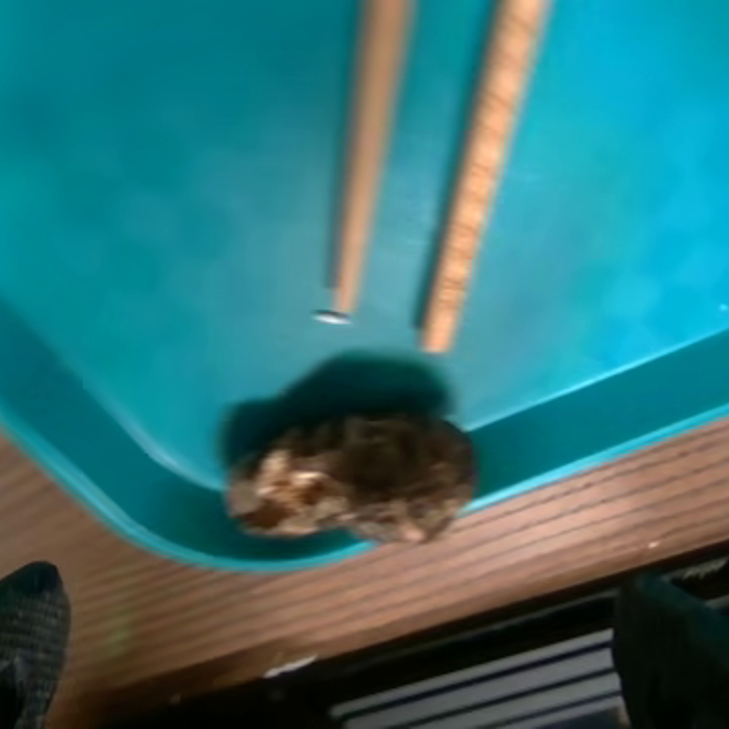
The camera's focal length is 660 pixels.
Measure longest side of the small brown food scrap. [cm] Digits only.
5.9
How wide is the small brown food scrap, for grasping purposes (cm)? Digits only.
2.6
